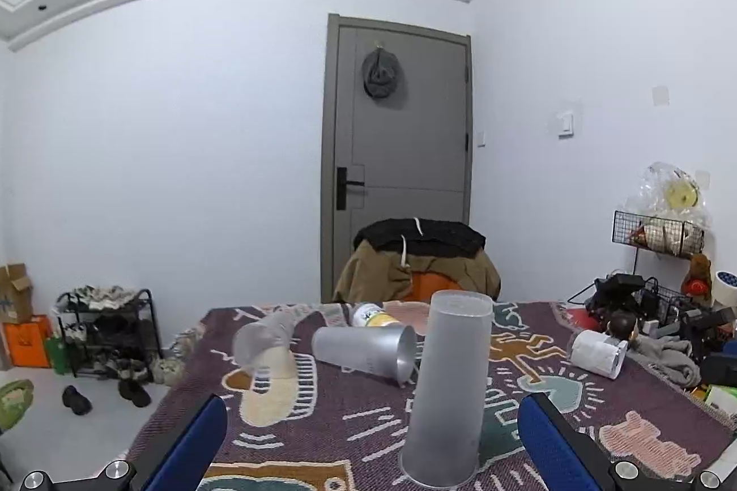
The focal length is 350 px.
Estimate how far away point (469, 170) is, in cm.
196.8
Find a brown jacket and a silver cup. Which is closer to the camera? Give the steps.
Brown jacket: pixel (374, 276), depth ≈ 128.1 cm
Silver cup: pixel (438, 457), depth ≈ 29.7 cm
Compare the depths: 29.7 < 128.1
Closer to the camera: silver cup
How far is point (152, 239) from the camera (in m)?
1.682
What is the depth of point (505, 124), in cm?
154.9
